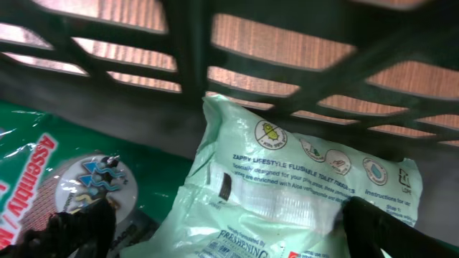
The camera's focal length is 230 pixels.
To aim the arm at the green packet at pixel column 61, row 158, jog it 0.08 m left and 0.01 m up.
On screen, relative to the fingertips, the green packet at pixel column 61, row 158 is higher.
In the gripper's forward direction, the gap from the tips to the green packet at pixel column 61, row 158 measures 0.02 m.
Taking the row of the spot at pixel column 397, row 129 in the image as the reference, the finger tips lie below it.
